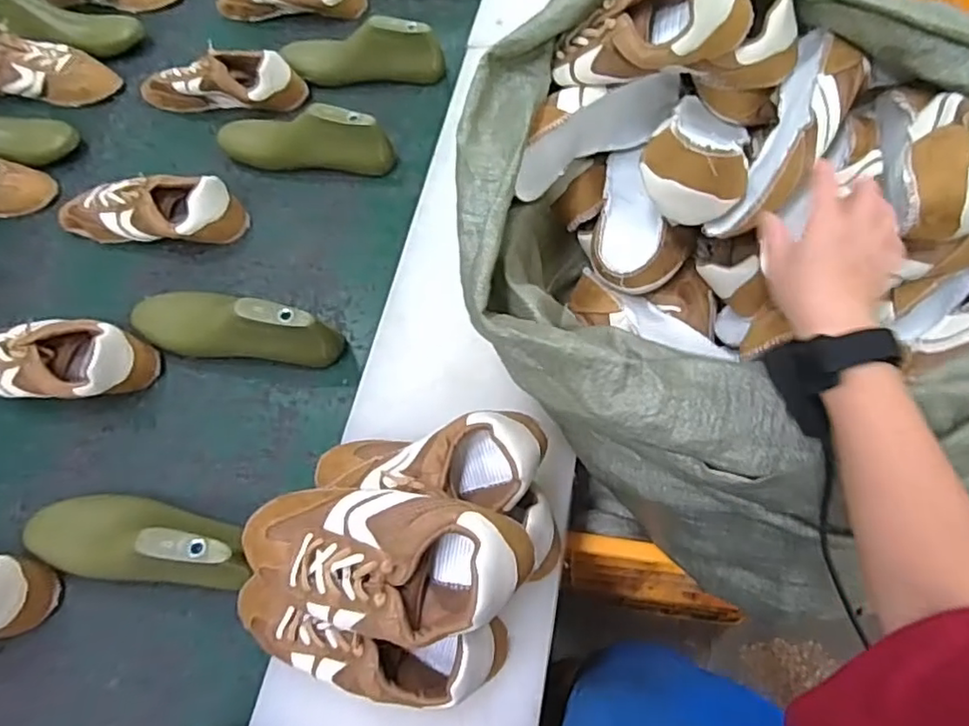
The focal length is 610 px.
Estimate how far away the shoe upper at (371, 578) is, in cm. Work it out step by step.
Opposite edges: (242, 532), (525, 580)
True size ~ 22.8 cm
Apparent size = sqrt((525 - 242)**2 + (580 - 532)**2) = 287 px
Distance from the camera = focal length * true size / apparent size = 610 * 22.8 / 287 = 48.5 cm
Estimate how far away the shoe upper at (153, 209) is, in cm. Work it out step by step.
Opposite edges: (57, 213), (249, 214)
True size ~ 25.4 cm
Apparent size = sqrt((249 - 57)**2 + (214 - 213)**2) = 192 px
Distance from the camera = focal length * true size / apparent size = 610 * 25.4 / 192 = 80.7 cm
